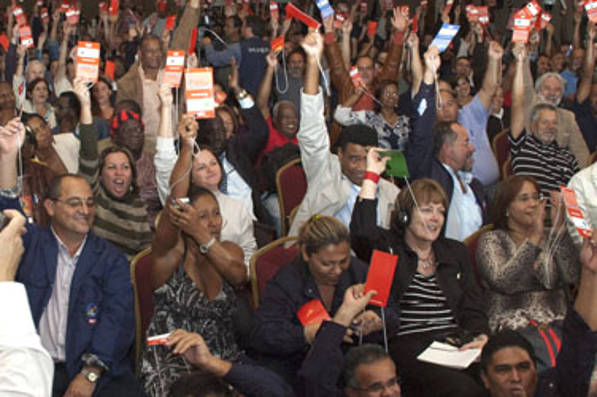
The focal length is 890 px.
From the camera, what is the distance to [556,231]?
3838 millimetres

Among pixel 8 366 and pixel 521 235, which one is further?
pixel 521 235

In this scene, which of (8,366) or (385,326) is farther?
(385,326)

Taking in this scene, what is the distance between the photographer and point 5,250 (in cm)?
162

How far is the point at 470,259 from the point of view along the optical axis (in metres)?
3.95

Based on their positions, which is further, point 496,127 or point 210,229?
point 496,127

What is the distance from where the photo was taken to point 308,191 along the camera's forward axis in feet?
15.0

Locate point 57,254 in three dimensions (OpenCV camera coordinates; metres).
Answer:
(-0.92, 0.22, 3.36)

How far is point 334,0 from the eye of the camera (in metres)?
20.4

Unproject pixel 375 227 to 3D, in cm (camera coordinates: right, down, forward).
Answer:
(32, 12, 386)

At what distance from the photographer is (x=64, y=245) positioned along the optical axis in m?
3.39

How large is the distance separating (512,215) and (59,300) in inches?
76.2

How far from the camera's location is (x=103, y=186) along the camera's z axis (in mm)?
4257

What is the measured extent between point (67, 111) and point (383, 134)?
2215 mm

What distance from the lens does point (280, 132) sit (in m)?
5.94

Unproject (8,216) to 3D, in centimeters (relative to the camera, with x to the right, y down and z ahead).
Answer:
(-57, 4, 171)

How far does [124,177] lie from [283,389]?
5.49 feet

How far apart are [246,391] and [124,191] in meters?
1.70

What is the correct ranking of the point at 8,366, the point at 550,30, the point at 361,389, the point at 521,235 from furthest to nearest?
the point at 550,30
the point at 521,235
the point at 361,389
the point at 8,366

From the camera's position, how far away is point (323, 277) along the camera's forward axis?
3434 mm

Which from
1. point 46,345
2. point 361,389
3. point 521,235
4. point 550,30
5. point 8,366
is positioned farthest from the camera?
point 550,30

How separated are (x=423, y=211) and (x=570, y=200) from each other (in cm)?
59

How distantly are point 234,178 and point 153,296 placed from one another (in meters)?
1.21
